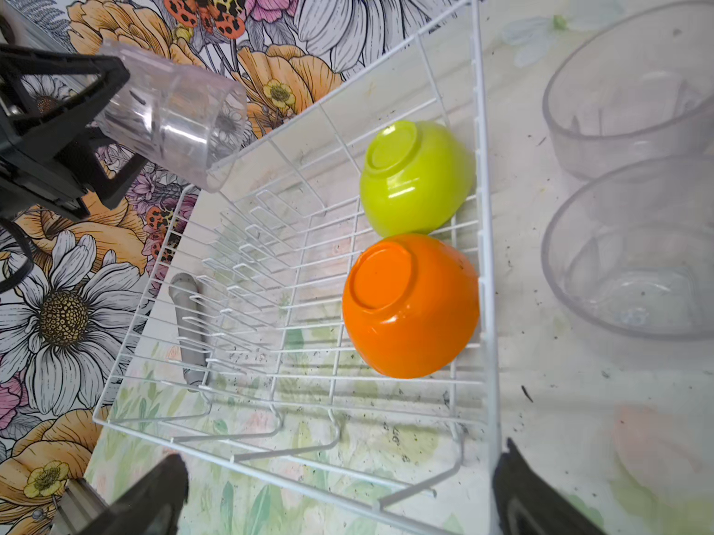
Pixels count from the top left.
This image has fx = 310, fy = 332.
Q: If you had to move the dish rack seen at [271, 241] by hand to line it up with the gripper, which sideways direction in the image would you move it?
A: right
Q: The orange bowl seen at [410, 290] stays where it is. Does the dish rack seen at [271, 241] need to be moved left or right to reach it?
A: right
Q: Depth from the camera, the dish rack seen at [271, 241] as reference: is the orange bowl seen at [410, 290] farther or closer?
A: closer
